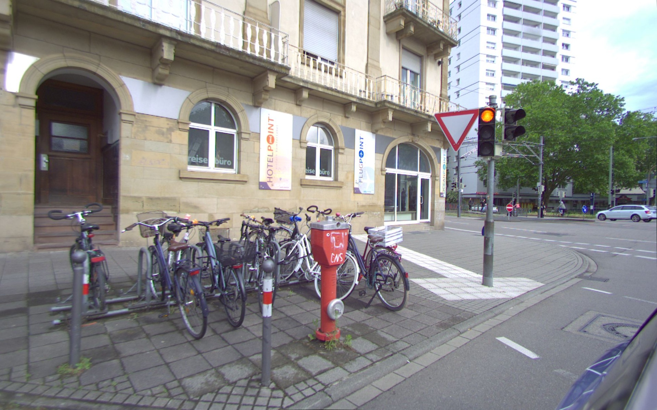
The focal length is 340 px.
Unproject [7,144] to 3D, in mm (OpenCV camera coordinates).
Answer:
(-5707, -990, 6123)

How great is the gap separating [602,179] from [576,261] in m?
57.1

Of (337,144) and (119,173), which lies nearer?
(119,173)

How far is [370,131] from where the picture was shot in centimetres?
1252

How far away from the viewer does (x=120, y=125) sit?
24.0 ft

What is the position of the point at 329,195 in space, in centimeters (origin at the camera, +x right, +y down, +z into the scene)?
(19, -18, 1132)

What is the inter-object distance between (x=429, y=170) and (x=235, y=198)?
9982 mm

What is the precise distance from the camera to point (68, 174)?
8966 mm

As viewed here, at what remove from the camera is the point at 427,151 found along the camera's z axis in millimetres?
15321

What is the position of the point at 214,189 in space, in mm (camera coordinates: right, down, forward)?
(-2795, -293, 8673)

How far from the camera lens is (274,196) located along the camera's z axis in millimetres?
9913

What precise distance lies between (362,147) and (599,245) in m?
9.05

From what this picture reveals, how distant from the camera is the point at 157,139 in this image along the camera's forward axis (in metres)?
7.77

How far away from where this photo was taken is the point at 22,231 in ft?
20.6

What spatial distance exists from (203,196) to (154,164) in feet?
4.39

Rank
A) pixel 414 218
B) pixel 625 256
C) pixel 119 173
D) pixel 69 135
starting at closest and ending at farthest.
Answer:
pixel 119 173 < pixel 69 135 < pixel 625 256 < pixel 414 218

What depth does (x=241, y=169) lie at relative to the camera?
9182 millimetres

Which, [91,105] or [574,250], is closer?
[91,105]

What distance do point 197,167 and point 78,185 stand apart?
341 cm

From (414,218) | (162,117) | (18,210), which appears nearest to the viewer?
(18,210)

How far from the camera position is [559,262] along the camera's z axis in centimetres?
850

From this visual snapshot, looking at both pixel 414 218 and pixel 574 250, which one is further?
pixel 414 218

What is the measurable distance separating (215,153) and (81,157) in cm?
350
